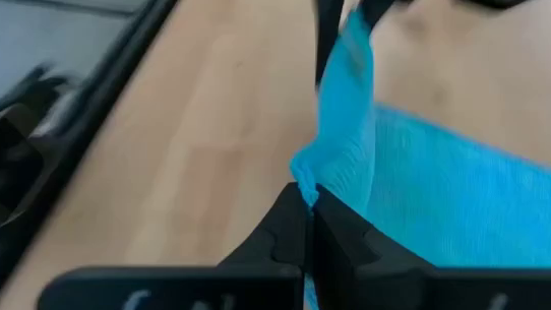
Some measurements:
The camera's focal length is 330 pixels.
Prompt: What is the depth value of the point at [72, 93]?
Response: 21.7 cm.

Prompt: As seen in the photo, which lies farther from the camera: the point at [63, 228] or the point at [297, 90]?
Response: The point at [297, 90].

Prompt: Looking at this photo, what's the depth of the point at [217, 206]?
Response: 18.7 cm.

